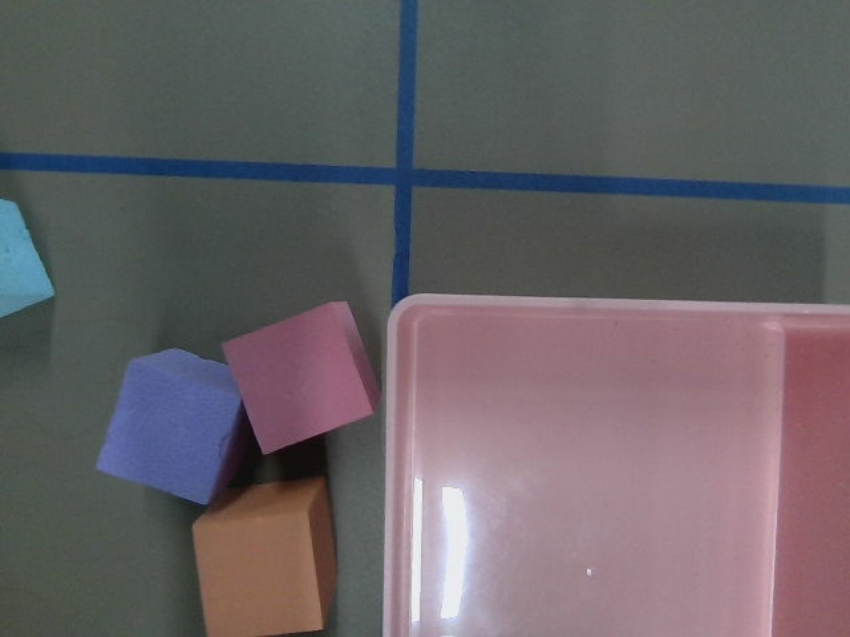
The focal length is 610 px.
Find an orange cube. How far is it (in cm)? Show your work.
Location: (263, 538)
Endpoints: (198, 567), (334, 552)
Size in the image = sqrt((334 - 198)^2 + (567 - 552)^2) = 137 px
Real size ≈ 7.6 cm
Distance from the camera = focal length * real size / size in the image = 610 * 7.6 / 137 = 33.8 cm
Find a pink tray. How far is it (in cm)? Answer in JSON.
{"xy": [612, 467], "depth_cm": 37.8}
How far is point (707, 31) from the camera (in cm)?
37.0
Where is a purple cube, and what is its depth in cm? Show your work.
Location: (178, 427)
Endpoints: (159, 488), (201, 359)
Size in the image = sqrt((201 - 159)^2 + (488 - 359)^2) = 136 px
Real size ≈ 7.3 cm
Distance from the camera = focal length * real size / size in the image = 610 * 7.3 / 136 = 32.7 cm
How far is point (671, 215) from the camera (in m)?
0.370
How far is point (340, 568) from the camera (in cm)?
37.5
